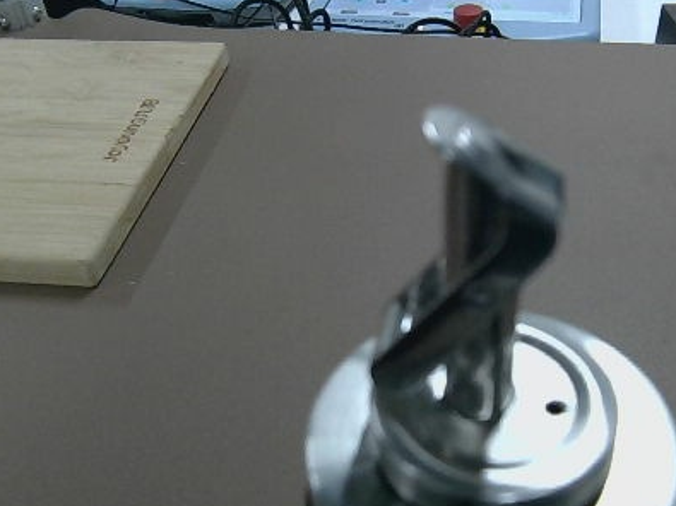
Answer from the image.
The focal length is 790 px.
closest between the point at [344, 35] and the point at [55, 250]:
point at [55, 250]
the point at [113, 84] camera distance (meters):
0.521
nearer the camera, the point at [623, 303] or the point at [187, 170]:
point at [623, 303]
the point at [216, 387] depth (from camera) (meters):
0.336
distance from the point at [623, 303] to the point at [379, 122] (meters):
0.204
